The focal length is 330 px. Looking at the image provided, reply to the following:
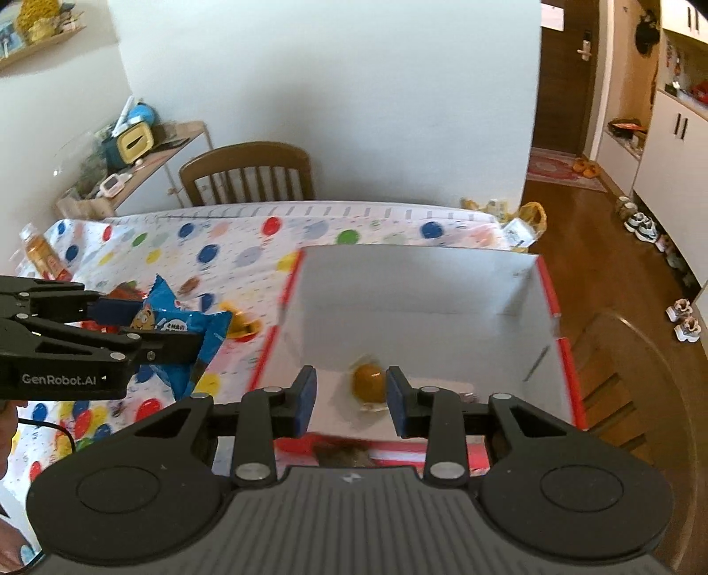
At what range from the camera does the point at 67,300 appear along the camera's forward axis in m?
0.16

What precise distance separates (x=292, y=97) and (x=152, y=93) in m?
0.64

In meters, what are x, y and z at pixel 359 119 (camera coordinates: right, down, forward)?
(0.033, -0.619, 1.051)

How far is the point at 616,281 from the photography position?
1321 mm

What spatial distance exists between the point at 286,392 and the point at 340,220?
50.1 cm

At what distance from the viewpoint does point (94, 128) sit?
33.45 inches

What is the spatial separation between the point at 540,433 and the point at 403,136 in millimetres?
1180

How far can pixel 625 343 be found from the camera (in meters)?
0.33

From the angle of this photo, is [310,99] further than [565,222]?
No

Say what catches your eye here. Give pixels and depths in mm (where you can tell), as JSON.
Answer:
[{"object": "drink bottle", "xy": [40, 252]}, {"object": "orange-yellow wrapped snack", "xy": [368, 383], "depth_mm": 329}, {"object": "box", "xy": [421, 283], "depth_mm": 381}, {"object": "wooden chair", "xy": [248, 173], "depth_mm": 932}]

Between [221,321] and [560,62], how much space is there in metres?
2.86

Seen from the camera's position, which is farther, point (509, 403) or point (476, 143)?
point (476, 143)

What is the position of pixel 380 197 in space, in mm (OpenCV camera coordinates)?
(120, -392, 1277)

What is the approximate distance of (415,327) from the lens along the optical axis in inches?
15.84

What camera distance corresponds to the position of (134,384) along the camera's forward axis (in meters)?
0.38

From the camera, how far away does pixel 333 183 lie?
1.27m

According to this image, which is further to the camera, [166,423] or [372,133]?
[372,133]

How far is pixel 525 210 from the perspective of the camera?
44.34 inches
